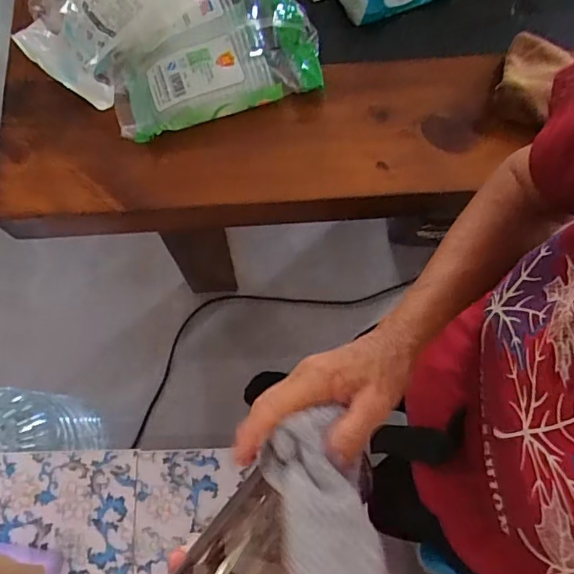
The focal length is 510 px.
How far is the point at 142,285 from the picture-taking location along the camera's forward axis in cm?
134.1

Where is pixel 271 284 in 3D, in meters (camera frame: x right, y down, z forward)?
(-0.042, -0.006, 1.304)

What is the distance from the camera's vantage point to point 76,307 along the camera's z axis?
137.5cm

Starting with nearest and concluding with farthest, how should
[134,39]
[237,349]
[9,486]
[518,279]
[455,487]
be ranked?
[518,279] → [455,487] → [134,39] → [9,486] → [237,349]

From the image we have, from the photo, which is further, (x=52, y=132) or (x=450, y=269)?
(x=52, y=132)

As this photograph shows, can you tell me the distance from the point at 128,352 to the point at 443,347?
2.974ft

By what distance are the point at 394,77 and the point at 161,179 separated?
31.3 centimetres

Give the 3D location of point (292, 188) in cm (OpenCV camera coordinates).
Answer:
(0.5, -11.6, 59.5)

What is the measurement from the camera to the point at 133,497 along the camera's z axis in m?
0.66

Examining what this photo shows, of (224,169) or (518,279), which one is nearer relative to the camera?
(518,279)

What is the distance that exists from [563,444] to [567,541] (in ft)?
0.17

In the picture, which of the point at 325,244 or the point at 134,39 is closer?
the point at 134,39

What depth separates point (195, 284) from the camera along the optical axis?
1.27 m

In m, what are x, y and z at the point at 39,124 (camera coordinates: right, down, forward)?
(-0.294, -0.193, 0.586)

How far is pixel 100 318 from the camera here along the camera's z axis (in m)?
1.40

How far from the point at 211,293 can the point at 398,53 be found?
73.5 centimetres

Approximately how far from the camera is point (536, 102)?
0.61 metres

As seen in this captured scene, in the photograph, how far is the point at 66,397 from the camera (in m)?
1.11

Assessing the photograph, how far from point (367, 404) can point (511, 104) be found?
0.45 m

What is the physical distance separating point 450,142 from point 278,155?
0.697 ft

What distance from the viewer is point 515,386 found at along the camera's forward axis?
34.2cm

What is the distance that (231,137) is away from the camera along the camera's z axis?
597 millimetres

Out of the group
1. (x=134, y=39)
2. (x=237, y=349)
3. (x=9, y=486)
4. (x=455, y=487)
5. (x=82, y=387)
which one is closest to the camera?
(x=455, y=487)
